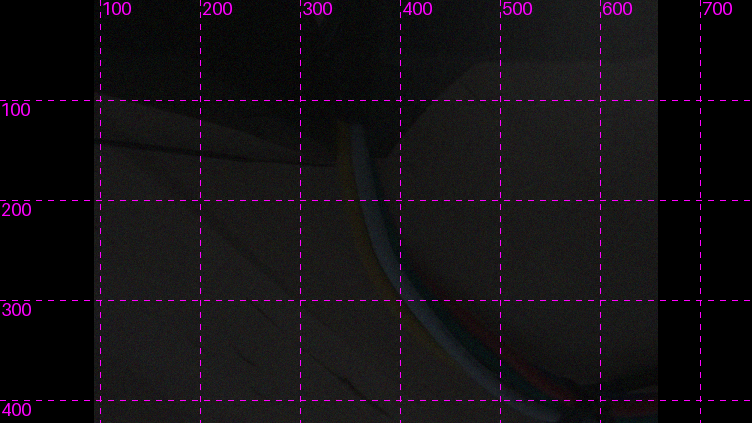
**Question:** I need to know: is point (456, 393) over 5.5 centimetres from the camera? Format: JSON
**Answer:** {"answer": true}

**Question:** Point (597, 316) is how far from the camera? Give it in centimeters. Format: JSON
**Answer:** {"answer_cm": 13}

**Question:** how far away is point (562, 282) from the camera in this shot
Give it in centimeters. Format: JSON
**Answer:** {"answer_cm": 12}

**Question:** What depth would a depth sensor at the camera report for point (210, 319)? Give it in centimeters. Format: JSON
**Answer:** {"answer_cm": 13}

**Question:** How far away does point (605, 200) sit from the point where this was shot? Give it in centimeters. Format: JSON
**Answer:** {"answer_cm": 12}

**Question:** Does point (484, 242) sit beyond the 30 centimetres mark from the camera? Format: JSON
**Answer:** {"answer": false}

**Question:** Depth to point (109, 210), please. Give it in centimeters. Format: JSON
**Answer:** {"answer_cm": 12}

